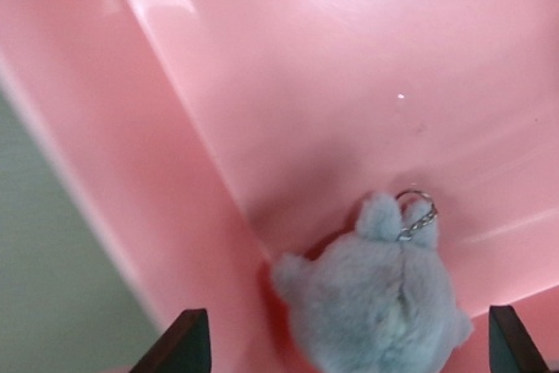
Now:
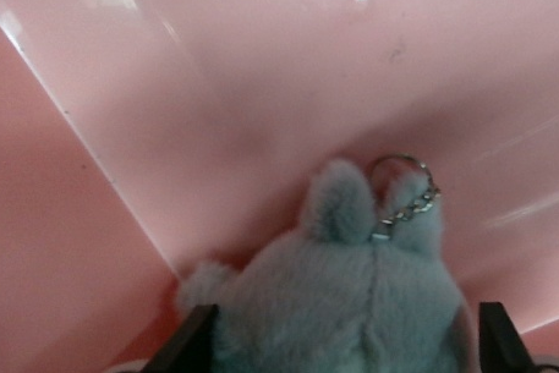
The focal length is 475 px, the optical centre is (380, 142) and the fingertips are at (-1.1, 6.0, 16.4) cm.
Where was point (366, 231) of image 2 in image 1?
[396, 234]
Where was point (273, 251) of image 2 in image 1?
[342, 244]
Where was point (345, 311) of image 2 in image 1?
[390, 279]
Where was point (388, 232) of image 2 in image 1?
[408, 235]
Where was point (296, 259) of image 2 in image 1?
[359, 250]
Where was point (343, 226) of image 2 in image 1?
[384, 231]
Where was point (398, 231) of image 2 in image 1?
[414, 235]
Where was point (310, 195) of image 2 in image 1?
[364, 212]
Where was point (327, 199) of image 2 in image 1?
[376, 216]
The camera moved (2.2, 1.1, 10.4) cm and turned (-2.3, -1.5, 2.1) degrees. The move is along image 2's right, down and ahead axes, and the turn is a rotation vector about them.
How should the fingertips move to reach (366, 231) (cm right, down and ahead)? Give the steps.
In image 1: (396, 234)
Lens distortion: small
Corrected for the turn = (396, 234) rotated by (2.3, 1.5, -2.1) degrees = (411, 214)
Shift in x = 411 - 366 = 45 px
Pixels from centre = 411 - 380 = 31 px
Depth = (focal length * move right - pixels from centre * move ahead) / shift = (475 * 2.2 - 31 * 10.4) / 45 = (1045 - 322.4) / 45 = 722.6 / 45 = 16.1 cm
Right of the camera = (x - centre x) * depth / focal length = (366 - 380) * 16.1 / 475 = -0.5 cm
Down from the camera = (y - centre y) * depth / focal length = (231 - 142) * 16.1 / 475 = 3.0 cm
From the fingertips = (right, down, depth) - fingertips = (-0.5, 3.0, 16.1) - (-1.1, 6.0, 16.4) = (0.6, -3.0, -0.3) cm
Would closing now pinch that exact spot? no
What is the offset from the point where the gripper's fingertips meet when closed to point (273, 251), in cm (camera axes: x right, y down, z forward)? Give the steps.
In image 1: (342, 244)
Lens distortion: small
Corrected for the turn = (342, 244) rotated by (2.3, 1.5, -2.1) degrees = (358, 225)
Shift in x = 358 - 273 = 85 px
Pixels from centre = 358 - 380 = -22 px
Depth = (focal length * move right - pixels from centre * move ahead) / shift = (475 * 2.2 - (-22) * 10.4) / 85 = (1045 - (-228.8)) / 85 = 1273.8 / 85 = 15.0 cm
Right of the camera = (x - centre x) * depth / focal length = (273 - 380) * 15.0 / 475 = -3.4 cm
Down from the camera = (y - centre y) * depth / focal length = (251 - 142) * 15.0 / 475 = 3.4 cm
From the fingertips = (right, down, depth) - fingertips = (-3.4, 3.4, 15.0) - (-1.1, 6.0, 16.4) = (-2.3, -2.6, -1.4) cm
Would closing now pinch that exact spot? no
